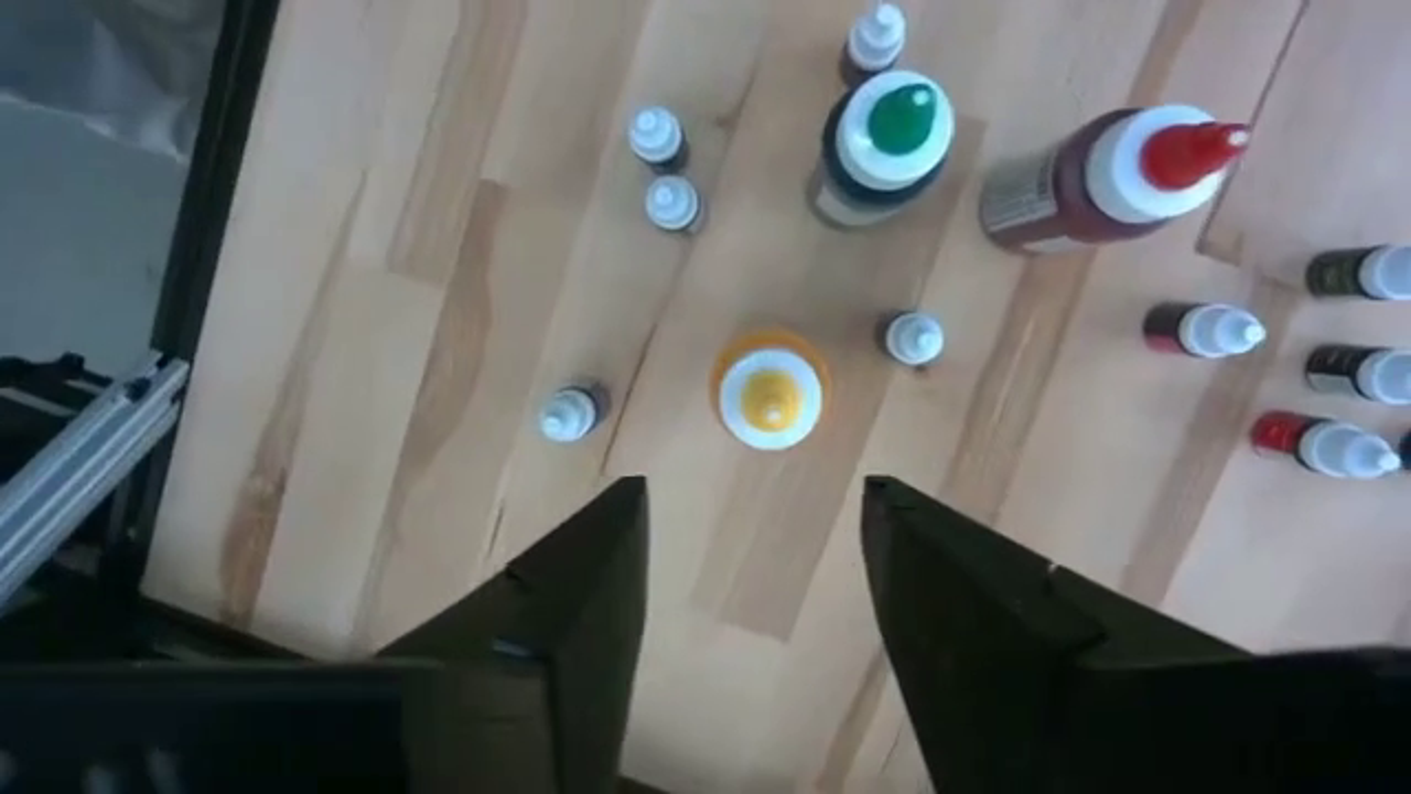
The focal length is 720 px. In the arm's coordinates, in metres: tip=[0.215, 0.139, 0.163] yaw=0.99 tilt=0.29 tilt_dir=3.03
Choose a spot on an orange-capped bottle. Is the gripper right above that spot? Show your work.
Orange-capped bottle: at (766, 395)
Spot straight below the gripper: (781, 437)
Gap right in the picture ~ -0.005 m
Gap up in the picture ~ 0.011 m
Picture right, in the arm's axes = (cos(yaw), sin(yaw)) = (cos(0.99), sin(0.99)) = (0.549, 0.836)
Picture up, in the arm's axes = (-sin(yaw), cos(yaw)) = (-0.836, 0.549)
Move = gap right * picture right + gap up * picture up = -0.005 * (0.549, 0.836) + 0.011 * (-0.836, 0.549) = (-0.012, 0.002) m
Target = tip + move = (0.215, 0.139) + (-0.012, 0.002) = (0.203, 0.141) m
Length of the move = sqrt((-0.012)**2 + 0.002**2) = 0.012 m
Lined up (within 0.02 m)? 0.012 < 0.02, so yes
